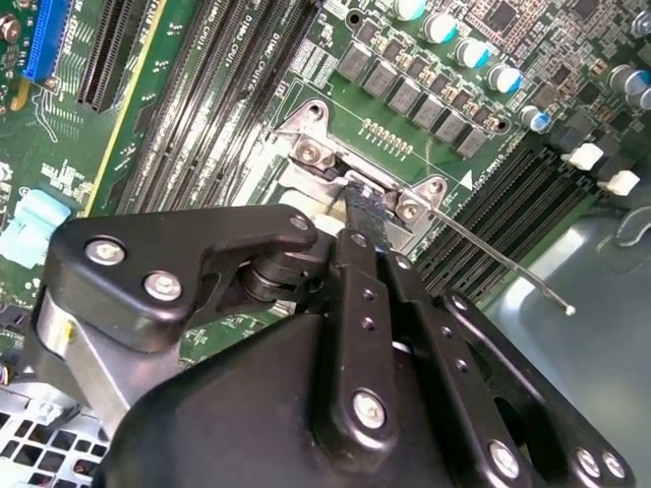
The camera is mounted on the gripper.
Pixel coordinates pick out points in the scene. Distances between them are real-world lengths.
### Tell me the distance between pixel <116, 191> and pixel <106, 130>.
24 mm

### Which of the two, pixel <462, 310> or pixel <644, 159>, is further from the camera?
pixel <644, 159>

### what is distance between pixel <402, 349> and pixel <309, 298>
33 mm

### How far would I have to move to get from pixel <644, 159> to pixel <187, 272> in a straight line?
176 mm

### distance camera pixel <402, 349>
93 mm

